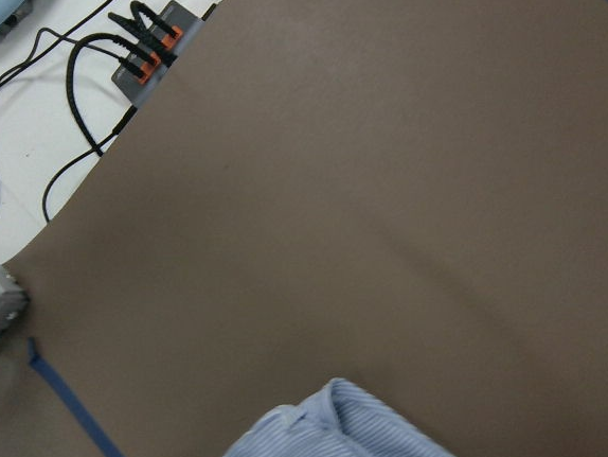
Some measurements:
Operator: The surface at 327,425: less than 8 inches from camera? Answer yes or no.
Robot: no
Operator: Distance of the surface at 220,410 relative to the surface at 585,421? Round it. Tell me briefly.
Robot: About 8 inches.
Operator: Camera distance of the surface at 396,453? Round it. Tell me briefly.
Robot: Maybe 11 inches.
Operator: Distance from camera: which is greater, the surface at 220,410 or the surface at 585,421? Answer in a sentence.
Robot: The surface at 220,410 is the farther one.
